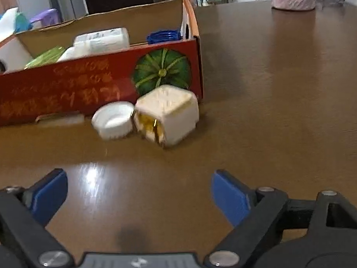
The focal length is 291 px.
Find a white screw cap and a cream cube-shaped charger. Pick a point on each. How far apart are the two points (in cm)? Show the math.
White screw cap: pixel (113, 120), depth ≈ 26.9 cm
Cream cube-shaped charger: pixel (166, 115), depth ≈ 23.2 cm
Difference in the image plane ≈ 4.6 cm
Depth difference = 26.9 - 23.2 = 3.7 cm
Total distance = sqrt(difference in the image plane^2 + depth difference^2) = sqrt(4.6^2 + 3.7^2) = 5.9 cm
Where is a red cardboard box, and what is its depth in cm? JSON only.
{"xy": [46, 97], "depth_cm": 30.4}
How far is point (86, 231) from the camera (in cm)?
18.3
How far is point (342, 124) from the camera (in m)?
0.215
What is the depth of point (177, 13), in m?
0.462
